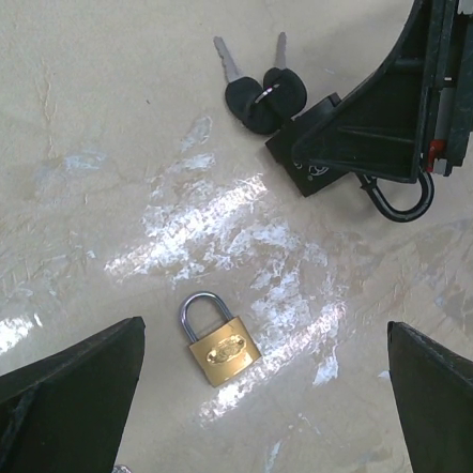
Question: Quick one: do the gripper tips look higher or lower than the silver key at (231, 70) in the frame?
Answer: In the frame, the gripper tips appear lower than the silver key at (231, 70).

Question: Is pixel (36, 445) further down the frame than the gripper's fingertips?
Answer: Yes.

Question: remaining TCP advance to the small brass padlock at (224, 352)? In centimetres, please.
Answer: In the pointing direction, the distance still to close between the jaws and the small brass padlock at (224, 352) is 5 centimetres.

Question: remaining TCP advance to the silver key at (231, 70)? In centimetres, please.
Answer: In the pointing direction, the distance still to close between the jaws and the silver key at (231, 70) is 22 centimetres.

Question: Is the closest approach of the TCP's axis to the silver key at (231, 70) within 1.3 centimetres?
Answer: No.

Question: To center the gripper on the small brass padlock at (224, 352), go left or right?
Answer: Relative to my fingers, the small brass padlock at (224, 352) is on my left.

